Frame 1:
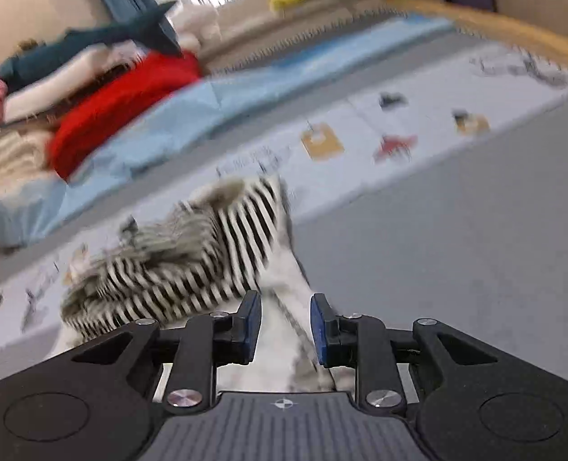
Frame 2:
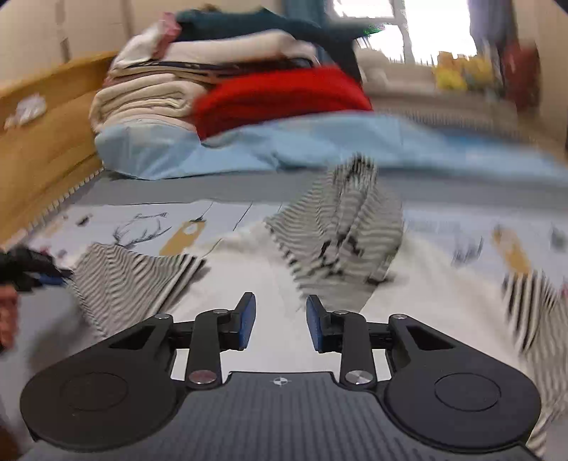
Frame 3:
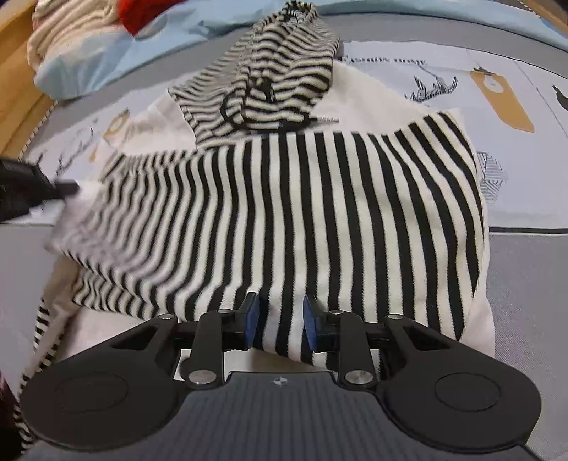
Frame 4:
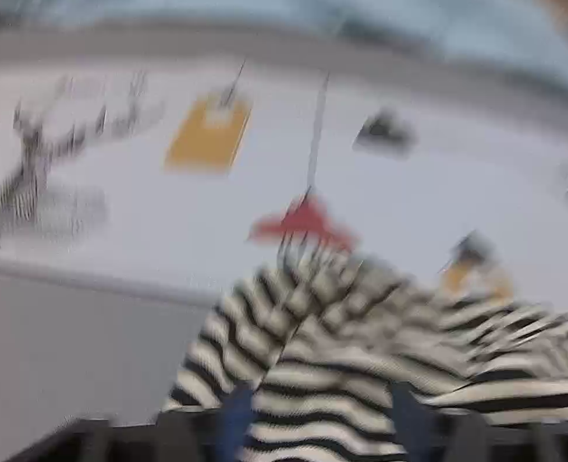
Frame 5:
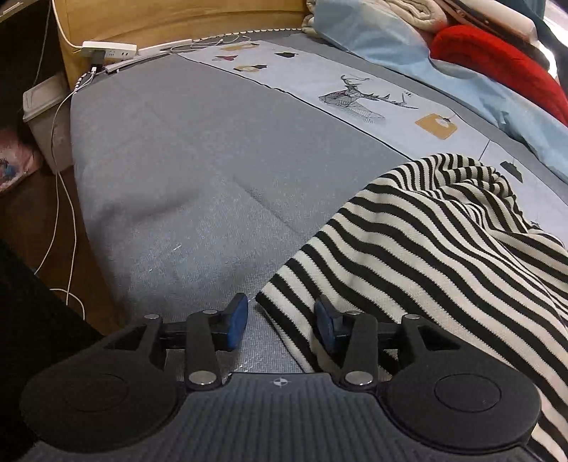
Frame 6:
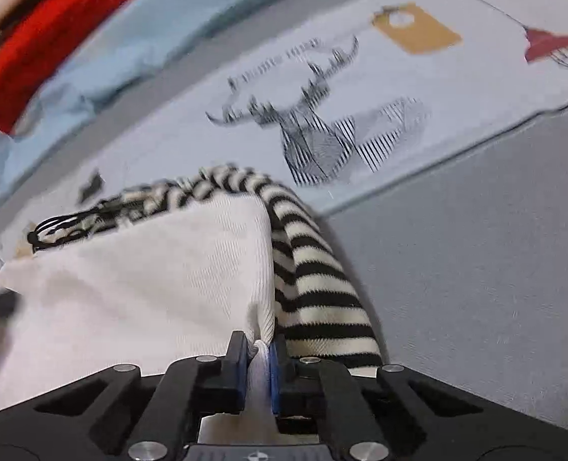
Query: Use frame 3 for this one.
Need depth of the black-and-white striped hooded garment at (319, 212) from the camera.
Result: It's 187 millimetres away.
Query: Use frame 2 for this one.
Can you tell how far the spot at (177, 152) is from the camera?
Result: 826 millimetres from the camera.
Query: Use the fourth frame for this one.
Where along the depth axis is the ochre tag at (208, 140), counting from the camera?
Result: Roughly 387 millimetres from the viewpoint.
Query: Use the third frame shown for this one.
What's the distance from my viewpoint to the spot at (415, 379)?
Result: Depth: 51 millimetres.
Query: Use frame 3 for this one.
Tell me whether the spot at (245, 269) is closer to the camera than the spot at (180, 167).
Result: Yep
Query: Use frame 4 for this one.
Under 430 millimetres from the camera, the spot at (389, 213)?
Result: Yep
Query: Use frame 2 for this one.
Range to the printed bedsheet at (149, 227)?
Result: It's 572 millimetres away.
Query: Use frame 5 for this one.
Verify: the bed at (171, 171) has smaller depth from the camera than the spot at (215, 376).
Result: Nope
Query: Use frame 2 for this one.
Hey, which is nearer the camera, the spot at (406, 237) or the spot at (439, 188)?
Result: The spot at (406, 237), by the look of it.
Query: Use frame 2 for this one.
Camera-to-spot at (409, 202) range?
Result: That's 505 millimetres.
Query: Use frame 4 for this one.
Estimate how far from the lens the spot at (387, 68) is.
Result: Approximately 541 millimetres.
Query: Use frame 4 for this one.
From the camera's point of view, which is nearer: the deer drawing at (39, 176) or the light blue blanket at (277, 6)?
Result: The deer drawing, I think.
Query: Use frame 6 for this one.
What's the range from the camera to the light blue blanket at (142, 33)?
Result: About 604 millimetres from the camera.
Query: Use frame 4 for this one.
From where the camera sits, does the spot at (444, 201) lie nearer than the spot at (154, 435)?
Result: Nope
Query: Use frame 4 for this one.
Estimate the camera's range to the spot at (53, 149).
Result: It's about 370 millimetres away.
